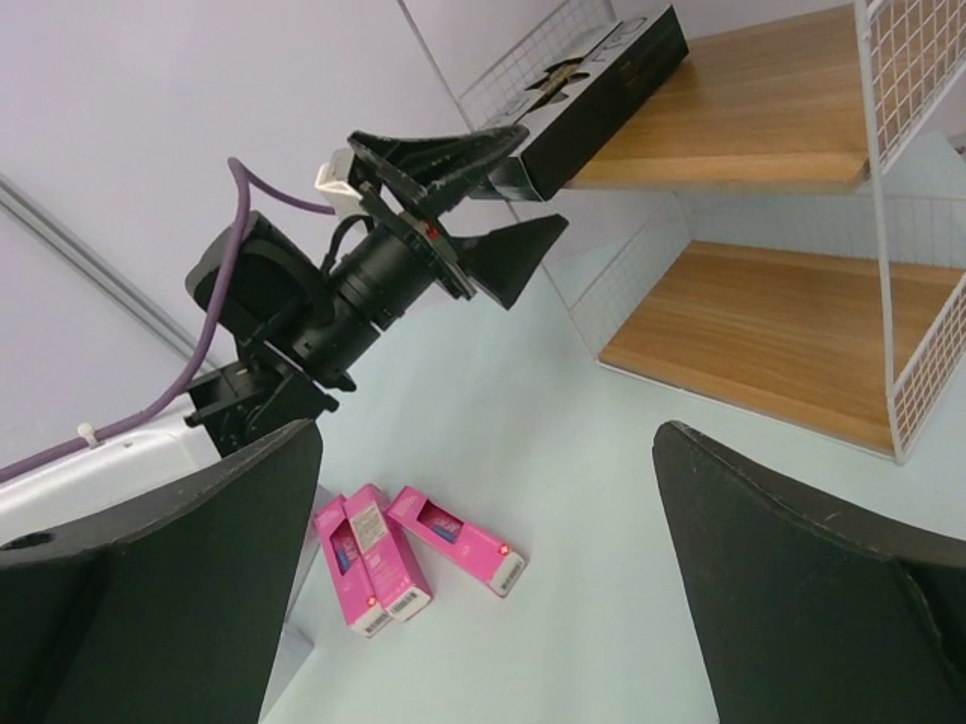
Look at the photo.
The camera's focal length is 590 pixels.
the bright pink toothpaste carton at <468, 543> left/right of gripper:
Left
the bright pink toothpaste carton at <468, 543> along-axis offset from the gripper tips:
12.7 centimetres
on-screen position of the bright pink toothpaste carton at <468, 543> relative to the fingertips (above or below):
Below
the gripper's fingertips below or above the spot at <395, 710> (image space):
Above
